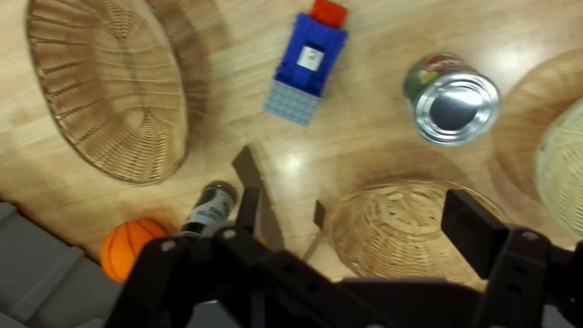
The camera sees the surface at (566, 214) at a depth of 12.9 inches.
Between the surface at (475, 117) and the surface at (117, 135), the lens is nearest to the surface at (475, 117).
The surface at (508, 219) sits 16.1 inches from the camera.
